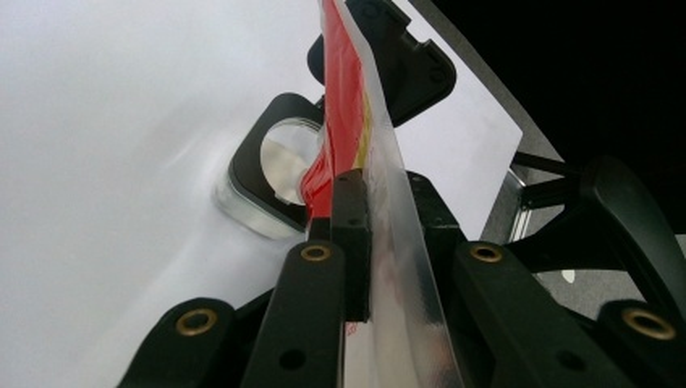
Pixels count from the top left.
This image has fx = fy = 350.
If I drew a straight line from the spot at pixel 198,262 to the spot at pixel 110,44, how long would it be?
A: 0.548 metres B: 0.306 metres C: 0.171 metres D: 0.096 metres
C: 0.171 metres
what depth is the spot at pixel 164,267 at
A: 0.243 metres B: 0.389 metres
A: 0.243 metres
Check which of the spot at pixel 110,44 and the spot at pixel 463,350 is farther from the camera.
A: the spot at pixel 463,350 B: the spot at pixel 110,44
B: the spot at pixel 110,44
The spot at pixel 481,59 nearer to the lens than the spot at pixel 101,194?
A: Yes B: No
B: No
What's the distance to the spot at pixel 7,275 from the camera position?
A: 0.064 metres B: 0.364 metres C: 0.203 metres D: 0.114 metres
C: 0.203 metres
